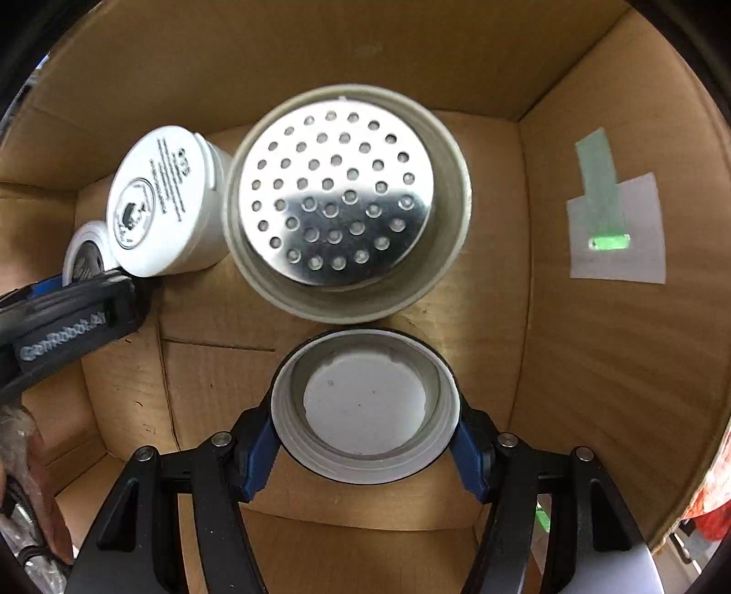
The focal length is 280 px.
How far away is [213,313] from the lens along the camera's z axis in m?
0.114

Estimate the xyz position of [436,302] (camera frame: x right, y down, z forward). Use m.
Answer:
(0.027, 0.002, 0.107)

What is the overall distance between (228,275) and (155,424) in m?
0.113

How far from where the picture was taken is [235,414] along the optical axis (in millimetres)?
119

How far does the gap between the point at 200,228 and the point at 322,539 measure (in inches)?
7.07

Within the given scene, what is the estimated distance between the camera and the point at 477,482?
2.36 inches

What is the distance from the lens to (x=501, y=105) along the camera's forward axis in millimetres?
89

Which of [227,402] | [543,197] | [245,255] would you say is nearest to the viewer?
[245,255]

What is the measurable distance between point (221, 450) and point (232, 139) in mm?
126

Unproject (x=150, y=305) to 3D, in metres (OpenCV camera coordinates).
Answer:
(-0.112, 0.003, 0.116)

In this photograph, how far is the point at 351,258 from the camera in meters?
0.070

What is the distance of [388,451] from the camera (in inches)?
3.56

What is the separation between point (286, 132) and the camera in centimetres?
6.7

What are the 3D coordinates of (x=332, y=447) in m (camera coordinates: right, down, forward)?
(-0.012, 0.054, 0.091)

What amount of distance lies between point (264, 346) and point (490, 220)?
107mm

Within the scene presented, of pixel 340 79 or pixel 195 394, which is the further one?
pixel 195 394

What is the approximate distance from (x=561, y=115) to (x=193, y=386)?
0.212m

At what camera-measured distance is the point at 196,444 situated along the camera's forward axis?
0.124 m

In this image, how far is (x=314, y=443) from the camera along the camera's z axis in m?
0.091

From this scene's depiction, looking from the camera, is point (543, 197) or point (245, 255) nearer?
point (245, 255)

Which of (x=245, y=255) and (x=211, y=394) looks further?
(x=211, y=394)

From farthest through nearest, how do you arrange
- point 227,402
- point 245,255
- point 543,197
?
point 227,402 → point 543,197 → point 245,255

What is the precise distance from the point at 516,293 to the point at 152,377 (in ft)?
0.620
